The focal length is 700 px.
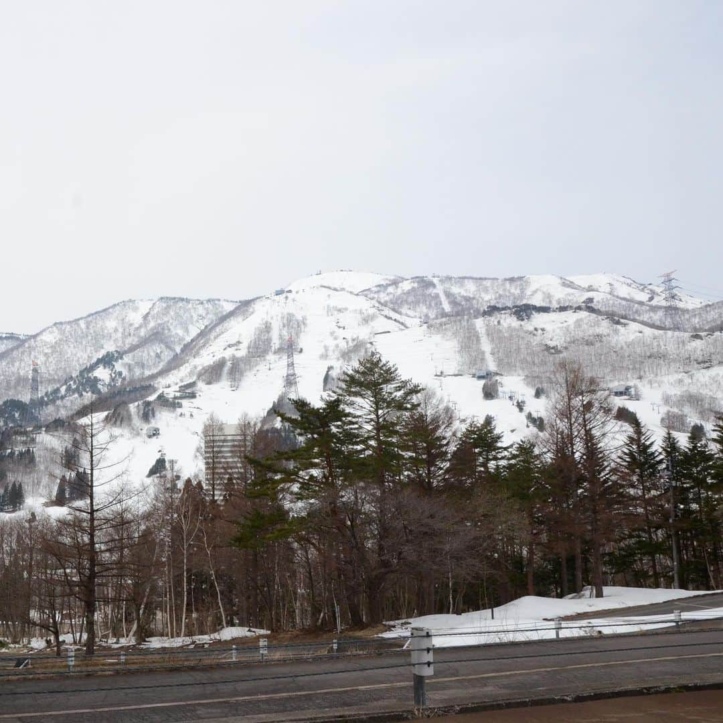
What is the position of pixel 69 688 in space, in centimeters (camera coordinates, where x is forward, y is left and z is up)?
(962, 402, -450)

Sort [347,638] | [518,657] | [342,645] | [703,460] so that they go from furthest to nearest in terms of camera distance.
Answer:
[703,460] > [347,638] > [342,645] > [518,657]

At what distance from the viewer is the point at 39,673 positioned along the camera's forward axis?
11.0 m

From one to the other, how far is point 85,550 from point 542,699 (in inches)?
860

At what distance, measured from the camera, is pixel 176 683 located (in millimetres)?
10078

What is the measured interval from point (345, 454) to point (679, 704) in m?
25.3

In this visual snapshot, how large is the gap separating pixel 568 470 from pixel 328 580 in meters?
17.3

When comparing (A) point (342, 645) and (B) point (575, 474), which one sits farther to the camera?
(B) point (575, 474)

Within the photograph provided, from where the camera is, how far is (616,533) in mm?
44344

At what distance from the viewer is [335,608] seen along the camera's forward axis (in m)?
52.2

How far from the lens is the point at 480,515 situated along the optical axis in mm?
35250

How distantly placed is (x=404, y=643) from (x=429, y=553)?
11.8 meters

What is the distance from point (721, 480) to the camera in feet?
151

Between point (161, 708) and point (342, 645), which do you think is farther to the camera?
point (342, 645)

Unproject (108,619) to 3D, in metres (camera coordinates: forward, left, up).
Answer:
(64.69, 23.45, -23.88)

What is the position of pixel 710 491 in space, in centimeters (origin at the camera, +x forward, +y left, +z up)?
(4919, -2457, -916)

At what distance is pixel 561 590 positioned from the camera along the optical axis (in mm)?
53312

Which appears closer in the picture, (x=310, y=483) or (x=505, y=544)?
(x=310, y=483)

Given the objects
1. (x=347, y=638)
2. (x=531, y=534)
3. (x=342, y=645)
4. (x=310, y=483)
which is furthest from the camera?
(x=531, y=534)

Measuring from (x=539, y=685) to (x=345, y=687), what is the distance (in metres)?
2.53

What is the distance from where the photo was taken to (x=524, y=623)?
80.7ft

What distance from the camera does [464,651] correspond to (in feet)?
46.2

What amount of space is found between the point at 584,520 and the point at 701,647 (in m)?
24.8
